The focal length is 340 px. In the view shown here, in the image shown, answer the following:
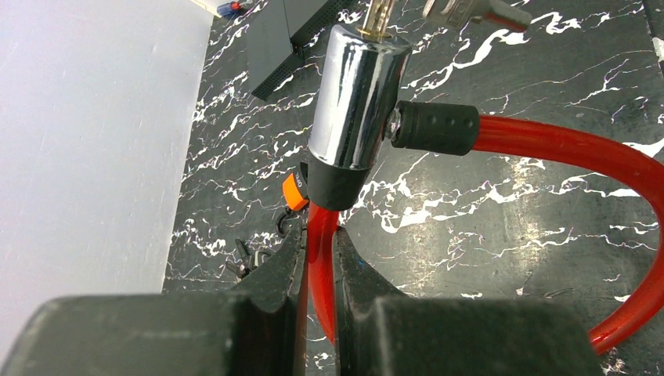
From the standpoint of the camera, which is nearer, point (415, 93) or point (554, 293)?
point (554, 293)

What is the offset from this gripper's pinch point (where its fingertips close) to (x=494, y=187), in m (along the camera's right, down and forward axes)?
(0.138, -0.021, 0.121)

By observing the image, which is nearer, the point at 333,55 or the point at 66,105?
the point at 333,55

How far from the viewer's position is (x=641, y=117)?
218 millimetres

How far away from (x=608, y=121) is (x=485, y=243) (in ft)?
0.388

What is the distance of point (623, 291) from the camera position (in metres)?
0.204

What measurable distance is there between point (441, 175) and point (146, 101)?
0.617 meters

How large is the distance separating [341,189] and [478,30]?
0.284 meters

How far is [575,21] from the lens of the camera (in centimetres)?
26.0

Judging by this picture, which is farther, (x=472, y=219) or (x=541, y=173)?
(x=472, y=219)

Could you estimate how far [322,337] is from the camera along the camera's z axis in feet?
1.143

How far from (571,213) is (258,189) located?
378 millimetres

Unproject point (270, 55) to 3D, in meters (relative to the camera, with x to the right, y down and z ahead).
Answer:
(-0.085, -0.210, 0.520)

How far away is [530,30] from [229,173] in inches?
17.64

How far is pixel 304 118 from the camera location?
18.22 inches

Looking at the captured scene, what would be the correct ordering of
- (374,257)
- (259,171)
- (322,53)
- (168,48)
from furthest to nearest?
(168,48) > (259,171) > (322,53) > (374,257)

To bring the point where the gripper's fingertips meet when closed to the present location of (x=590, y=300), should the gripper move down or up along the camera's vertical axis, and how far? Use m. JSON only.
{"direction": "down", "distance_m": 0.052}

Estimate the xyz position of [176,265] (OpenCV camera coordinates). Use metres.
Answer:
(-0.271, 0.135, 0.611)

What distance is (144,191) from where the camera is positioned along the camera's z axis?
0.643 metres

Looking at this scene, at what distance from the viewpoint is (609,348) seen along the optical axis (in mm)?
197

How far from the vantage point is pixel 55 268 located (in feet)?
1.735

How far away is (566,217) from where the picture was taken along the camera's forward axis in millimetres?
232

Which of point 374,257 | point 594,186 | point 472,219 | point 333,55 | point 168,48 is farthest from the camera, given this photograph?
point 168,48

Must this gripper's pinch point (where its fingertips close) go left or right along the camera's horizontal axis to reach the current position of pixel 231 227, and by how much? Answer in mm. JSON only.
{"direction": "left", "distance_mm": 142}

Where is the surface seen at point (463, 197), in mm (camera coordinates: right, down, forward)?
(117, 5, 285)

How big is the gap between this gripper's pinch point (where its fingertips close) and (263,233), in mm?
323

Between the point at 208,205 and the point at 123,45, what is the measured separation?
377mm
